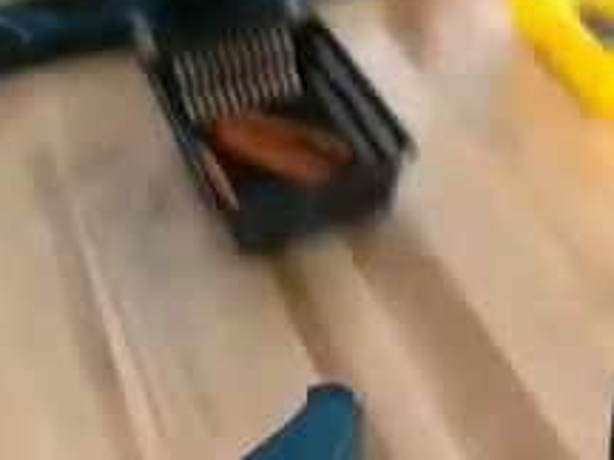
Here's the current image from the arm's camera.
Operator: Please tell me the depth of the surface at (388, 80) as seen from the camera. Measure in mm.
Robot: 614
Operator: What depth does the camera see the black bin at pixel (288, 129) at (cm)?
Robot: 56.8
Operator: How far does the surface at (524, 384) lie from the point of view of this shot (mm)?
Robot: 429
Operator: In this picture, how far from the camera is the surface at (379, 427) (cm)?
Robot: 42.2
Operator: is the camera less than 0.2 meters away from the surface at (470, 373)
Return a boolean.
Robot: False
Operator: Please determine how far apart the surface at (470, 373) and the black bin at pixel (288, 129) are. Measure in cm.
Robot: 20.5
